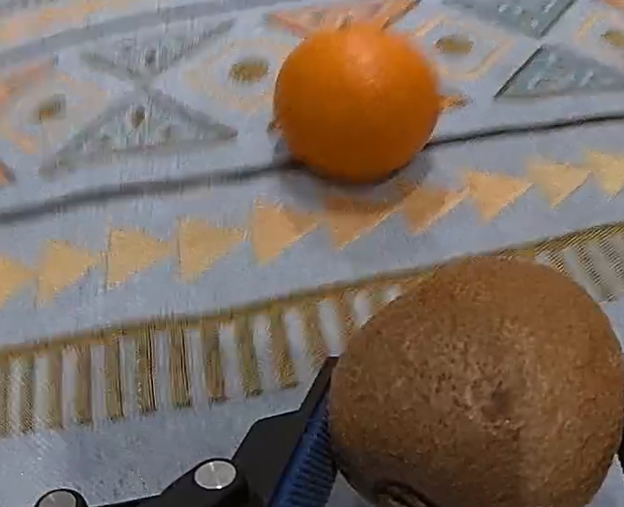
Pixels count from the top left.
<question>How far into the scene is point (461, 27), counting from the camera?</question>
<answer>Roughly 269 millimeters from the viewpoint.</answer>
<question>Estimate the distance between the camera and point (51, 370).</question>
<answer>About 166 millimeters.</answer>
<question>Point (588, 375) nearer to the lens than point (45, 180)?</question>
<answer>yes</answer>
<question>Is point (299, 138) farther from the camera than point (528, 357), or is it the other way around?</question>
<answer>The more distant is point (299, 138).</answer>
